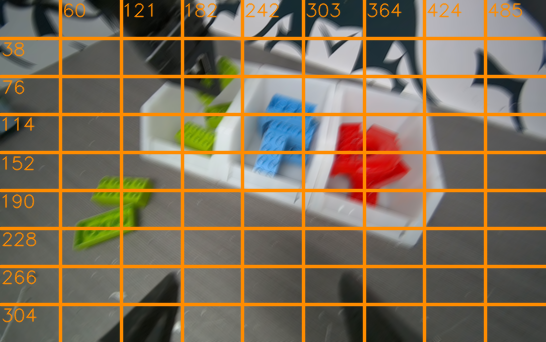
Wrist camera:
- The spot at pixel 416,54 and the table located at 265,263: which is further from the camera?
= spot at pixel 416,54
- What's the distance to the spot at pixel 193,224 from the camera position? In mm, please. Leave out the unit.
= 251
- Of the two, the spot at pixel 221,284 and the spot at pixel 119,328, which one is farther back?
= spot at pixel 221,284
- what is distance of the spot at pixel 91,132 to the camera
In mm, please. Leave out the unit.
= 338
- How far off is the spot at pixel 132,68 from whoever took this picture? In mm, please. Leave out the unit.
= 444
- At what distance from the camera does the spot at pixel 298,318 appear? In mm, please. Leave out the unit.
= 199
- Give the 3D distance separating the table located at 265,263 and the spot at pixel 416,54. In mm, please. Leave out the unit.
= 476
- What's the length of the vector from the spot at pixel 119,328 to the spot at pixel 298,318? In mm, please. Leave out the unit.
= 193
